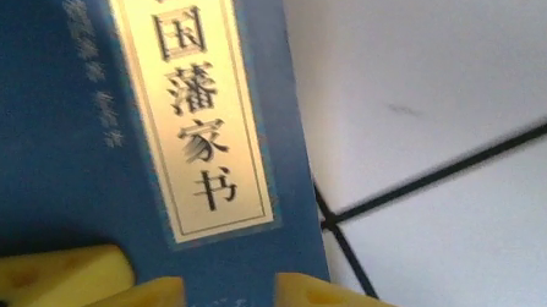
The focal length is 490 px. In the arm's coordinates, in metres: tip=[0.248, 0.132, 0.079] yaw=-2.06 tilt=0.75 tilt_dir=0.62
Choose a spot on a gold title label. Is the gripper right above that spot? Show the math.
Gold title label: pixel (180, 71)
Spot straight below the gripper: (374, 208)
Error right in the image: about -0.029 m
Error up in the image: about 0.044 m
Image right, in the arm's axes = (cos(yaw), sin(yaw)) = (cos(-2.06), sin(-2.06)) = (-0.470, -0.883)
Image up, in the arm's axes = (-sin(yaw), cos(yaw)) = (0.883, -0.470)
Move = error right * image right + error up * image up = -0.029 * (-0.470, -0.883) + 0.044 * (0.883, -0.470) = (0.052, 0.005) m
Goal = tip + move = (0.248, 0.132) + (0.052, 0.005) = (0.300, 0.137) m
Length of the move = sqrt(0.052^2 + 0.005^2) = 0.052 m
Lined up (within 0.02 m)? 0.052 >= 0.02, so no
